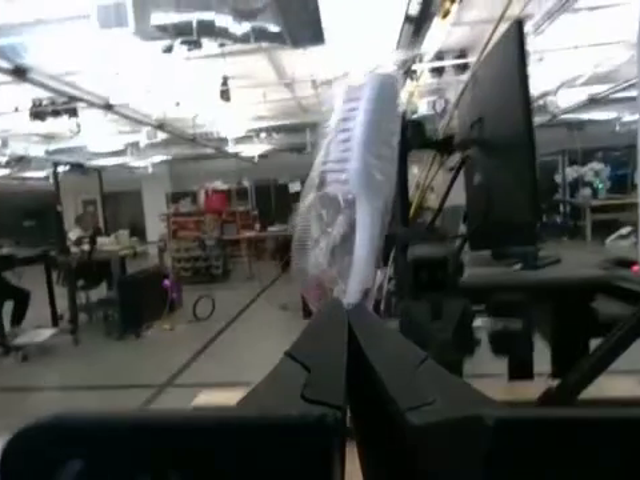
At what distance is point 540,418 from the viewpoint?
0.036 metres

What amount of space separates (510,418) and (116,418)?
32 millimetres

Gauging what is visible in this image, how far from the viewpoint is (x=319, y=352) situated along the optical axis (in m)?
0.076

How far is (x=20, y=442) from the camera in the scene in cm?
3.4

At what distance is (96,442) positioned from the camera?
0.114 ft

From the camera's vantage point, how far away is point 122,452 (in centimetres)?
3.5

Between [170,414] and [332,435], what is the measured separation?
0.53 inches

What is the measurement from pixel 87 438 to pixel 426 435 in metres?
0.038

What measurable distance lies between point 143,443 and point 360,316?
6.6cm

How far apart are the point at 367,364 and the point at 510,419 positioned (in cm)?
4.3

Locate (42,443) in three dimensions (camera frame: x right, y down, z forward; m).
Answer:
(-0.023, 0.017, 0.035)

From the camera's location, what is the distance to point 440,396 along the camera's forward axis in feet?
0.203

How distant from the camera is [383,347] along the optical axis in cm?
8.0

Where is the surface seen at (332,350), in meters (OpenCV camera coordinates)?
(0.002, 0.020, 0.078)

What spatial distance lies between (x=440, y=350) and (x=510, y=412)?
0.484m

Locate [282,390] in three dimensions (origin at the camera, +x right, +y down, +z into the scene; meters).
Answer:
(-0.006, 0.022, 0.063)

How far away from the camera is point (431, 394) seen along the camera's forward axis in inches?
2.45

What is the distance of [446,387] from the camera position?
0.065 meters
